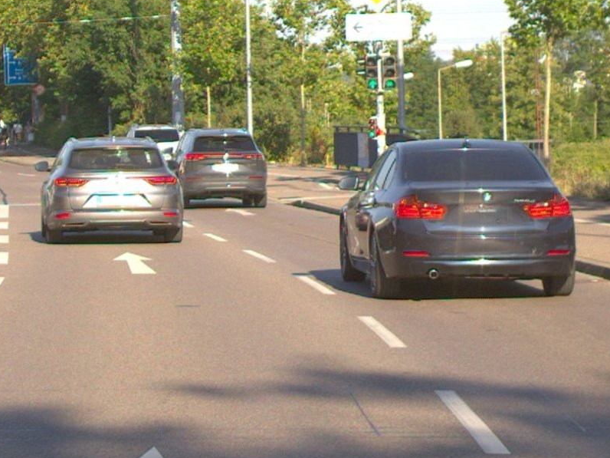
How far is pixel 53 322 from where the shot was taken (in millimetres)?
20701

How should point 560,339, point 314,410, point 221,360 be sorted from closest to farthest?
point 314,410
point 221,360
point 560,339

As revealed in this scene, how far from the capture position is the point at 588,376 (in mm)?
16280

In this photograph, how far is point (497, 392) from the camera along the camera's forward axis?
1537cm

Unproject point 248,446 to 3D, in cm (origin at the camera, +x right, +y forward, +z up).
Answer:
(-28, 1285, -105)

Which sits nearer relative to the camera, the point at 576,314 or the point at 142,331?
the point at 142,331

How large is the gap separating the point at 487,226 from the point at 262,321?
8.40ft

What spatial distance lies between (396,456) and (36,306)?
34.5 feet

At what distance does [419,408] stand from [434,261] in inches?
302

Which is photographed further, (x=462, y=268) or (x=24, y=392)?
(x=462, y=268)

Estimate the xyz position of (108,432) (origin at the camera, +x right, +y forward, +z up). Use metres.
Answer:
(-1.00, 13.40, -1.03)

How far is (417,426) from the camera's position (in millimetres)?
13630

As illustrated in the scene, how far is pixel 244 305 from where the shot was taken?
2263 centimetres

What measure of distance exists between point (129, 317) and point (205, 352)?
3326mm

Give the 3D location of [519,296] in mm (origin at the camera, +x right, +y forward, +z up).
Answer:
(1931, 23764, -598)

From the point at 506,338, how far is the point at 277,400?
14.6 feet

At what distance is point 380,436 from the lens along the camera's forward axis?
1332cm

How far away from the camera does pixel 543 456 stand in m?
12.4

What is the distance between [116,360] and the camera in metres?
17.4

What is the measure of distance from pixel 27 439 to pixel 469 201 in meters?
9.83

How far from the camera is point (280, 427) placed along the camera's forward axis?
13569mm

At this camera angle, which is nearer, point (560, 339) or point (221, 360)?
point (221, 360)

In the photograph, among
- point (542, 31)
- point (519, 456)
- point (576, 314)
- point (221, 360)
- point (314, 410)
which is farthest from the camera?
point (542, 31)
